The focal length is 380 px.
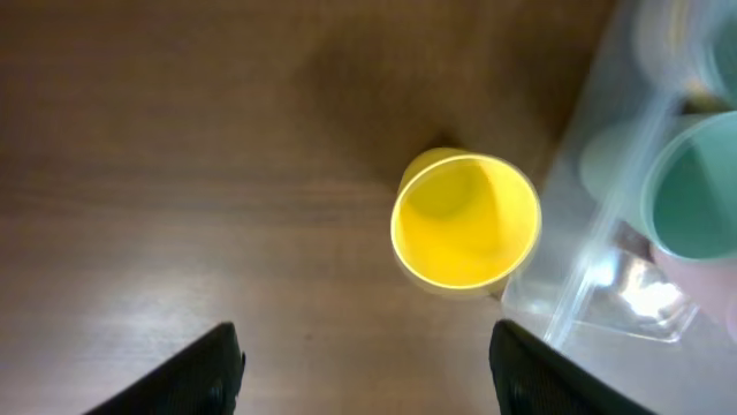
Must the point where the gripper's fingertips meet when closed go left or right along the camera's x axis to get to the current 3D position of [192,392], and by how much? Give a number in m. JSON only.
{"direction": "left", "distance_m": 0.032}

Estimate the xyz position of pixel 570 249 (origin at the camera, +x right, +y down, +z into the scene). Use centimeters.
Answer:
(16.1, 3.3, 29.8)

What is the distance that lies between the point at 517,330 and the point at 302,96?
0.766 feet

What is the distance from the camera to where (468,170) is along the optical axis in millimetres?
281

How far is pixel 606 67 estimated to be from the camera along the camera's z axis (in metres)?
0.257

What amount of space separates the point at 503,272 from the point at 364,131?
140 millimetres

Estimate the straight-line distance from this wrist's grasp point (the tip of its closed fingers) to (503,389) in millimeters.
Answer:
35

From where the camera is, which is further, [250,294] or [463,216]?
[250,294]

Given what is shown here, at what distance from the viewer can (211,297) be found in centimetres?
32.7

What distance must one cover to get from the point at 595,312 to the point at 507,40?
0.233 metres

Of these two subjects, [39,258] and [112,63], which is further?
[39,258]

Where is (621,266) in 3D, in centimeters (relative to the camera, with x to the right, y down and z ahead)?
(20.4, 4.7, 30.0)

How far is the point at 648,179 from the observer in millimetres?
203

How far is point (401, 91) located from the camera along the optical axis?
10.59 inches

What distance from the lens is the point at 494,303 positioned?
0.316 metres

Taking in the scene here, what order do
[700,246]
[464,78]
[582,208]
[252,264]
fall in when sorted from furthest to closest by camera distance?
[252,264], [582,208], [464,78], [700,246]

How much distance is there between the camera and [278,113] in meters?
0.278

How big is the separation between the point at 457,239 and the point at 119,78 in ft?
0.903

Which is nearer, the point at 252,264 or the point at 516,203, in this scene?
the point at 516,203

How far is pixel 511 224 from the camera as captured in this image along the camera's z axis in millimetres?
227

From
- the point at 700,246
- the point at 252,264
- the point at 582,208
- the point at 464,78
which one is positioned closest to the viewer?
the point at 700,246

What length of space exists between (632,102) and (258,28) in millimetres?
270

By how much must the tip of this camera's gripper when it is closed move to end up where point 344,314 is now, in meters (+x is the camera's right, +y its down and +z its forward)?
(-0.021, 0.058, 0.230)

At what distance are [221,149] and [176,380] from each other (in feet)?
0.817

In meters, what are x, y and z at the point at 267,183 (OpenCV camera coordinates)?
(-0.081, -0.020, 0.294)

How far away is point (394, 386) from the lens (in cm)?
34.6

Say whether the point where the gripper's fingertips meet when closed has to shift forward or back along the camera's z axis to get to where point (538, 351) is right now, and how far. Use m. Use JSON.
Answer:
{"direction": "back", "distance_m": 0.021}
